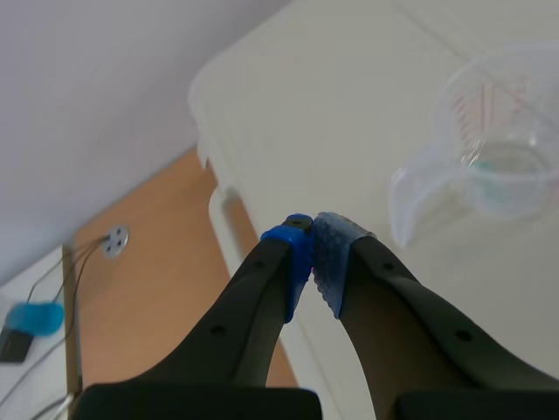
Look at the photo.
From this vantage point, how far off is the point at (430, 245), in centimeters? Looks like 26.5 cm.
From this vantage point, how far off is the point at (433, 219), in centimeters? Looks like 27.2 cm.
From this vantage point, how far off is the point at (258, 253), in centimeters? Looks like 10.1 cm.
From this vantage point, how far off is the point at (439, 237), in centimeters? Looks like 26.5 cm.
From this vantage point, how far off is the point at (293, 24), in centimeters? Looks like 45.1 cm.
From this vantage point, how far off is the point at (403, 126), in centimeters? Looks like 32.0 cm.
